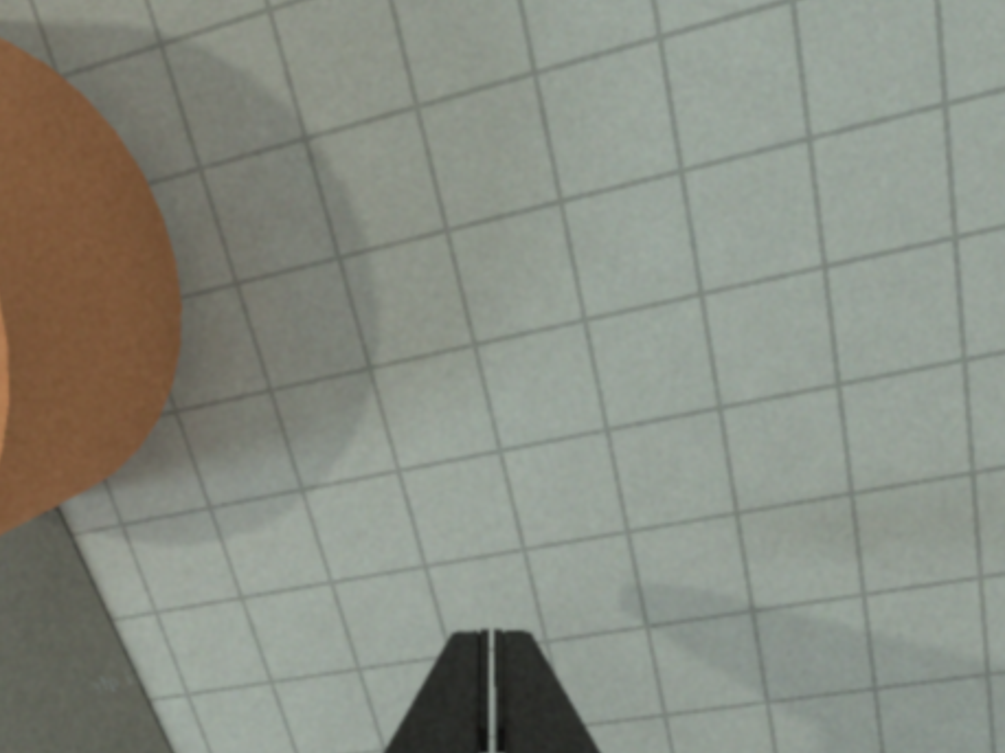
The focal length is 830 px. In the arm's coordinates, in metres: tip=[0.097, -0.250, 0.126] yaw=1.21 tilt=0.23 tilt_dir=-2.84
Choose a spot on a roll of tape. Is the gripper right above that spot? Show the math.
Roll of tape: pixel (16, 286)
Spot straight below the gripper: (513, 565)
Gap right in the image ≈ -0.064 m
Gap up in the image ≈ 0.057 m
Image right, in the arm's axes = (cos(yaw), sin(yaw)) = (cos(1.21), sin(1.21)) = (0.353, 0.936)
Image up, in the arm's axes = (-sin(yaw), cos(yaw)) = (-0.936, 0.353)
Move = gap right × image right + gap up × image up = -0.064 × (0.353, 0.936) + 0.057 × (-0.936, 0.353) = (-0.076, -0.040) m
Target = tip + move = (0.097, -0.250) + (-0.076, -0.040) = (0.021, -0.290) m
Distance to move = √((-0.076)² + (-0.040)²) = 0.086 m
Lined up (within 0.02 m)? 0.086 ≥ 0.02, so no
